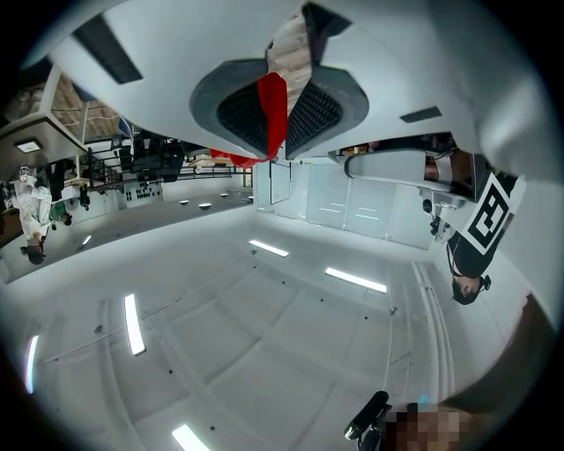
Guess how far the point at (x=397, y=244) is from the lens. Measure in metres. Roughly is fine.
2.8 metres.
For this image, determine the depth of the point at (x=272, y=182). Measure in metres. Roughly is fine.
3.0 metres.
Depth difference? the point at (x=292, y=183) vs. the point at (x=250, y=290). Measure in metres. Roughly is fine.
0.9 metres.
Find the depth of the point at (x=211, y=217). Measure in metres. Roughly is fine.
4.0 metres.
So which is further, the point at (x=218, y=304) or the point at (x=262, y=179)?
The point at (x=262, y=179).
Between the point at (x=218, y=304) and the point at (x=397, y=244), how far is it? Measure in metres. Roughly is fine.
4.8 metres.
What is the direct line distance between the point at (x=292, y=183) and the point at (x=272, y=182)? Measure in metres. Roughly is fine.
1.4 metres.
